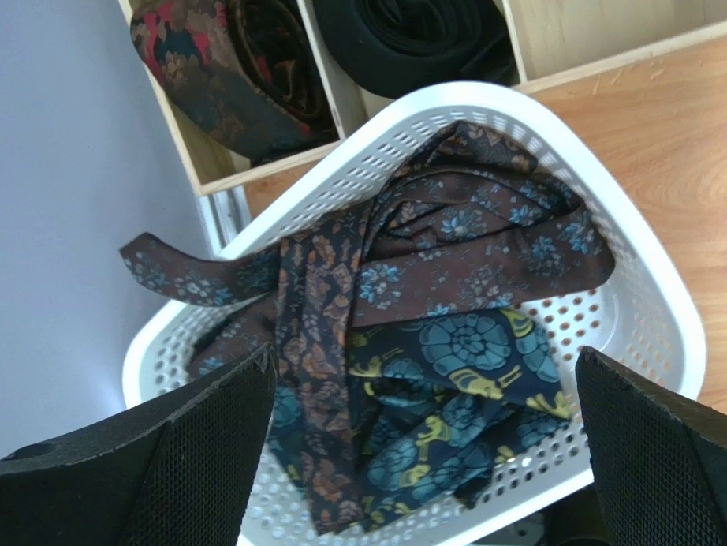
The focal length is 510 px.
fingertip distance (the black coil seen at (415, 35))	21.6 cm
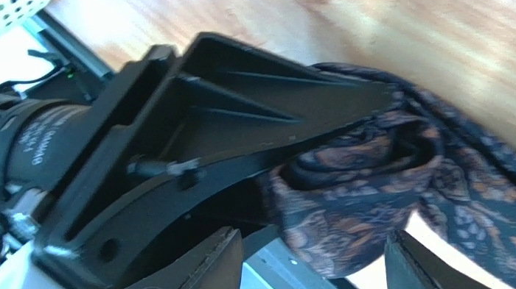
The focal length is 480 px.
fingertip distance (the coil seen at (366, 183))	3.3 cm
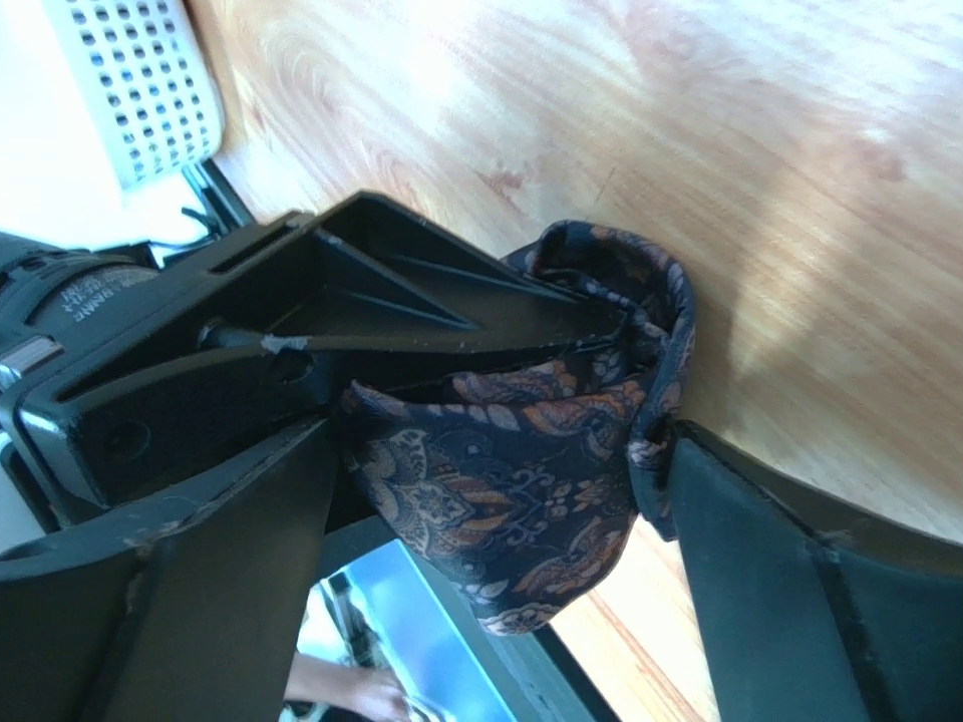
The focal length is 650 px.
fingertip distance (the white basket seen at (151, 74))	39.9 cm
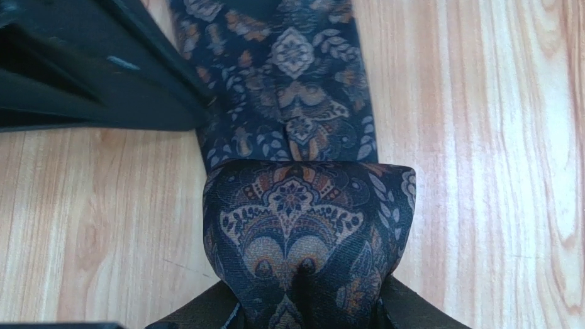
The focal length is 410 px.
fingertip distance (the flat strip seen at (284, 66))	7.6 cm
